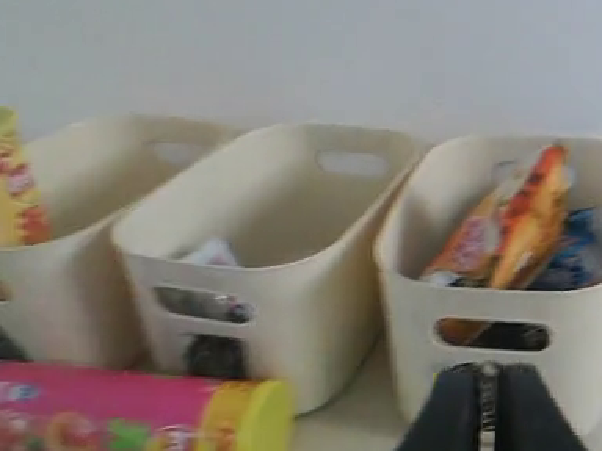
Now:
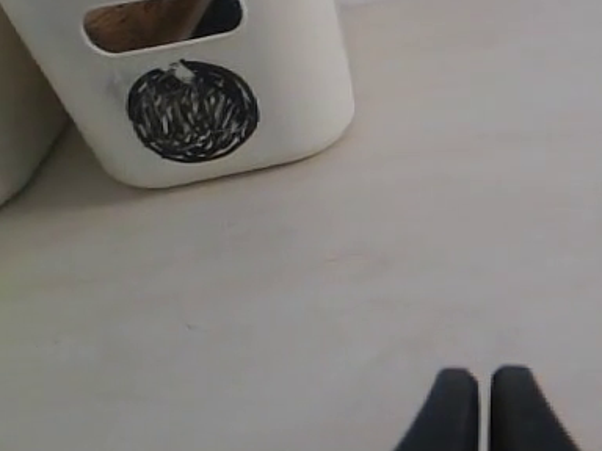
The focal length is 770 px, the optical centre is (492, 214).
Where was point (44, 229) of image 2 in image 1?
[347, 443]
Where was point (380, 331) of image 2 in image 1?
out of view
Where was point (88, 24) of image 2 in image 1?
[438, 323]
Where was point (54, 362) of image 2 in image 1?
out of view
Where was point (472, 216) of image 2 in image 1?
out of view
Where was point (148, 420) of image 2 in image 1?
out of view
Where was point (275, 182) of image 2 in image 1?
out of view
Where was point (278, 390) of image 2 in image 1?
out of view
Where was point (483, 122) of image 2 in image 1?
out of view
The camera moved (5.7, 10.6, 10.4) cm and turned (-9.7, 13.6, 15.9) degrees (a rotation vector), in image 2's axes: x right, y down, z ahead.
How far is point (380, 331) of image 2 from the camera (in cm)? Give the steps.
Match in image 1: out of view, so can't triangulate
Estimated depth ~ 35.7 cm
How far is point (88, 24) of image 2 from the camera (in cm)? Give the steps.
Match in image 1: (438, 323)
Lens distortion: small
With the camera's turn undone = (438, 323) rotated by (9.7, -13.6, -15.9) degrees = (267, 232)
Parallax in y = 232 - 24 = 208 px
Pixels from centre = 232 - 214 = 18 px
Depth = (focal length * move down - pixels from centre * move ahead) / parallax = (770 * 10.6 - 18 * 10.4) / 208 = (8162 - 187.2) / 208 = 7974.8 / 208 = 38.3 cm
